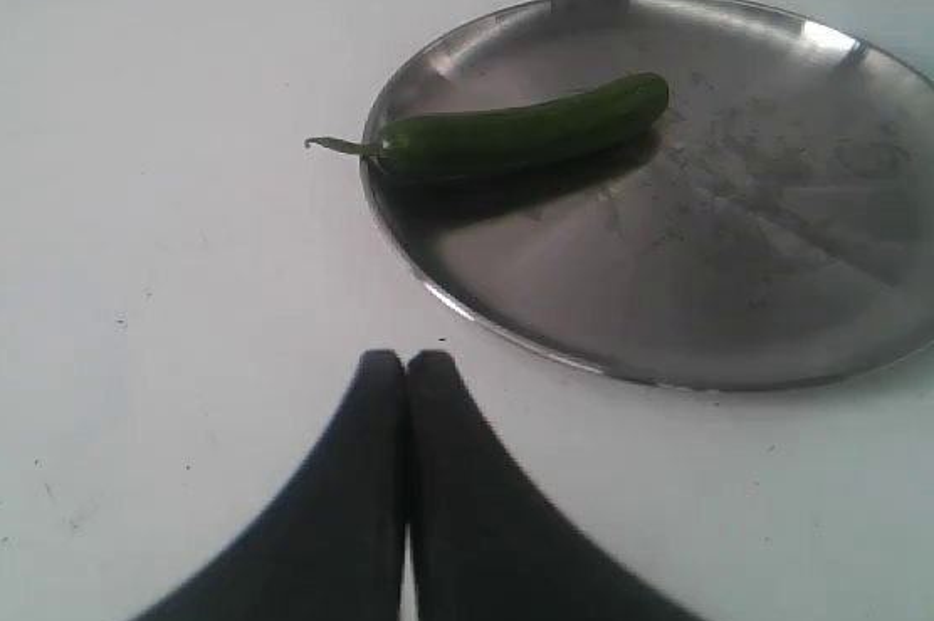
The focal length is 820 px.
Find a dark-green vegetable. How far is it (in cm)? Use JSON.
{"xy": [523, 128], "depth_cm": 35.5}
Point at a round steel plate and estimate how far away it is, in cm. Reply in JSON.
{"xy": [798, 314], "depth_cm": 29.6}
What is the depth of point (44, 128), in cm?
42.2
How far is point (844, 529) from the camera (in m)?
0.236
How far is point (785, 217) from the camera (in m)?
0.335
